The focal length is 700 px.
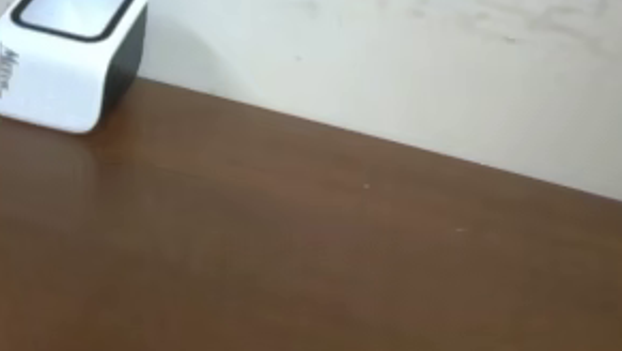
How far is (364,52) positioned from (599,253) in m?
0.257

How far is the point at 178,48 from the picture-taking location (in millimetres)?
632

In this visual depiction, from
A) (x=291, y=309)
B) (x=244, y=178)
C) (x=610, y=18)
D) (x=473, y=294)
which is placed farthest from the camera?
(x=610, y=18)

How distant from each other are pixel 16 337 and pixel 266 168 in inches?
9.74

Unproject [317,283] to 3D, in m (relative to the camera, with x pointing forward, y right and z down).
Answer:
(0.421, 0.004, 0.066)

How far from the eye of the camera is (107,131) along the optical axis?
0.539 m

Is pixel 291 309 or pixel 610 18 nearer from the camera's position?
pixel 291 309

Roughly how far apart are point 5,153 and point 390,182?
285mm

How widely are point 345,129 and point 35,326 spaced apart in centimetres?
36.1

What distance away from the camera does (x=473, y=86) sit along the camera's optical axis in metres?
0.606

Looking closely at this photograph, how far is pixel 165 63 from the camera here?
0.640 metres

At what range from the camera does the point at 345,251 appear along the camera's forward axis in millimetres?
460

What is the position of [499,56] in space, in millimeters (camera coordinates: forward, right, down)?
(592, 161, -101)

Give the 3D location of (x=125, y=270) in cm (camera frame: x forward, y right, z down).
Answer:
(39.5, -10.5, 5.4)

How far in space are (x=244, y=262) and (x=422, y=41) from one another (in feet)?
0.901

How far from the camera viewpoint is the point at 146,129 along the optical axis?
55.6 cm

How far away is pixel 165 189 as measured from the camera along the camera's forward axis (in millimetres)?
483

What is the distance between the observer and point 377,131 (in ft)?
2.093

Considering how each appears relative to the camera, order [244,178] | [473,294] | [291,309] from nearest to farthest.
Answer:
[291,309], [473,294], [244,178]

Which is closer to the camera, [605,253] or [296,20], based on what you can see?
[605,253]

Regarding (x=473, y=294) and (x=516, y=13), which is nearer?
(x=473, y=294)

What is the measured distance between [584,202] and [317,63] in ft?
0.884

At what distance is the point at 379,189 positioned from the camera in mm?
550
